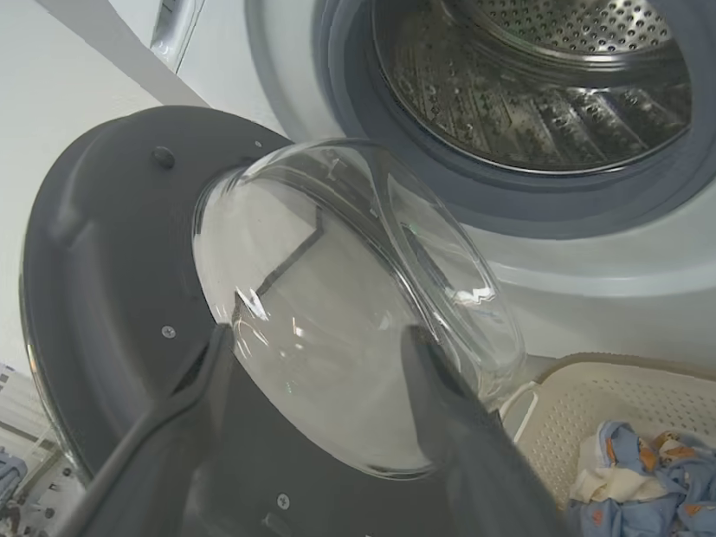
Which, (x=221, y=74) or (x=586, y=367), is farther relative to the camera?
(x=586, y=367)

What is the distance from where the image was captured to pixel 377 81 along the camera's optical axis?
439 mm

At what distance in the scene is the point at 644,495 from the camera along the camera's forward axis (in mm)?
452

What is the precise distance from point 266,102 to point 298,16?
0.118m

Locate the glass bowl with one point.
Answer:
(323, 260)

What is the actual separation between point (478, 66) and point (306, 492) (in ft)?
1.820

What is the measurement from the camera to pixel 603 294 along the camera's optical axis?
469 mm

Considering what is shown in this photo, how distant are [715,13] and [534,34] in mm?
384

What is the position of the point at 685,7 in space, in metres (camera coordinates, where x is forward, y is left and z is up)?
(0.227, -0.164, 0.132)

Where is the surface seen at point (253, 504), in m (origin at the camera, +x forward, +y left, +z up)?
(0.174, 0.044, -0.099)

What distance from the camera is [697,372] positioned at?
449mm

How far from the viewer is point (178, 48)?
1.410 ft

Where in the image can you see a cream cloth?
(610, 481)

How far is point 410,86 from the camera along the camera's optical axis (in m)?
0.486

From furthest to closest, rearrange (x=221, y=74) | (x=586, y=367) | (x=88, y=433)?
(x=586, y=367), (x=221, y=74), (x=88, y=433)

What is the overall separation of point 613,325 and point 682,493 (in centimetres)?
17.3

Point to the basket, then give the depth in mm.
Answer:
[661,407], 520 mm

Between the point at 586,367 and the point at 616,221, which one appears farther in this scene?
the point at 586,367

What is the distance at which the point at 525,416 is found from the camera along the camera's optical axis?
0.549 meters

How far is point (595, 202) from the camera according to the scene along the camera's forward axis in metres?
0.407
